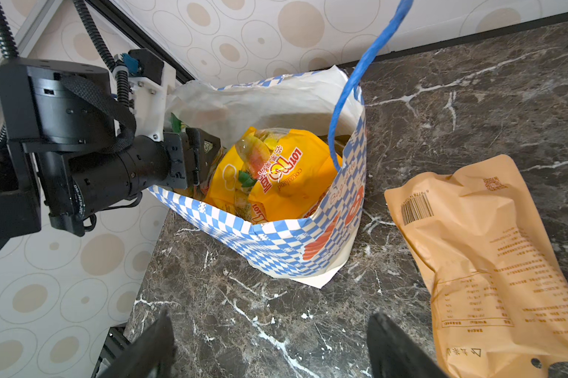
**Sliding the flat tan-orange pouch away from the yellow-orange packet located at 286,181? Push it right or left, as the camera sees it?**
right

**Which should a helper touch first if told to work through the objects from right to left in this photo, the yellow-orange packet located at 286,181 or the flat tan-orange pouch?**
the flat tan-orange pouch

